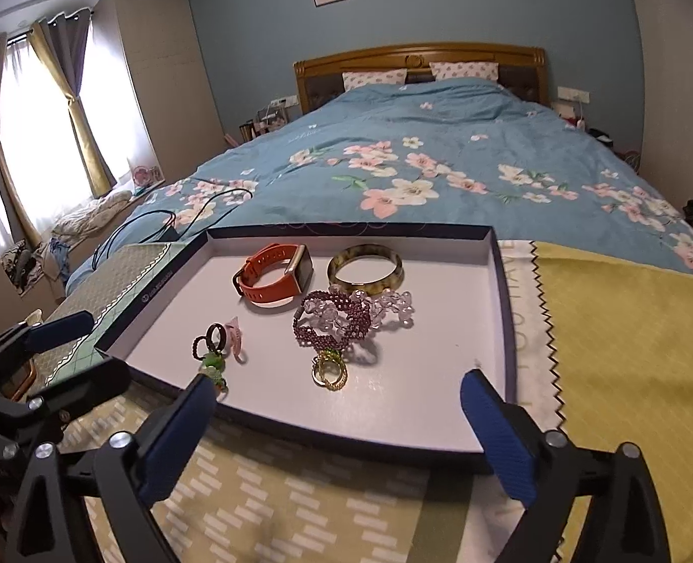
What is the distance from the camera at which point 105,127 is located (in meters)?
1.70

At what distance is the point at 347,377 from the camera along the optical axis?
0.18 metres

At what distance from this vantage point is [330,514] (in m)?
0.12

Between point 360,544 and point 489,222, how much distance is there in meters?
0.43

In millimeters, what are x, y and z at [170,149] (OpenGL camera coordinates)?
(-1436, 1104, -2081)

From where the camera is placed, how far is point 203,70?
7.114 feet

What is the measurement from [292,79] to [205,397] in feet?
8.62

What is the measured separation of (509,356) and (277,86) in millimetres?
2696

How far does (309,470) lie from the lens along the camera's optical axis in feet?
0.45

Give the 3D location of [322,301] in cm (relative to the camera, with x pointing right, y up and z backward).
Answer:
(-1.7, -1.4, -22.4)

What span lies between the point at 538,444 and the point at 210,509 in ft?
0.52

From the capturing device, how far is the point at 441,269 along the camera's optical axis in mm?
248

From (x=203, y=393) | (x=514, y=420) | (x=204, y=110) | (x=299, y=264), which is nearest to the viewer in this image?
(x=514, y=420)

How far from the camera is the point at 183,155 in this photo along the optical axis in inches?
87.40

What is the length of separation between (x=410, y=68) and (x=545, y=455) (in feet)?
7.30

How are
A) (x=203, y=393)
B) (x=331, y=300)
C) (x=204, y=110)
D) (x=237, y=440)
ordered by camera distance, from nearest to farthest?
(x=203, y=393) < (x=237, y=440) < (x=331, y=300) < (x=204, y=110)

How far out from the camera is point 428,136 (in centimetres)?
84.8

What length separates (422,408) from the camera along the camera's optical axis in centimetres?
15.6

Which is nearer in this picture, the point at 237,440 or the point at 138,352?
the point at 237,440

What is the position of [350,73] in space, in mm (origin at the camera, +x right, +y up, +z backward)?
(36, 1441, -1791)

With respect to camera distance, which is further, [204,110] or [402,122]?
[204,110]

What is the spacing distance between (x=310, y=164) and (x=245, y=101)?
7.521 feet

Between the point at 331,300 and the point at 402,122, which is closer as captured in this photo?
the point at 331,300
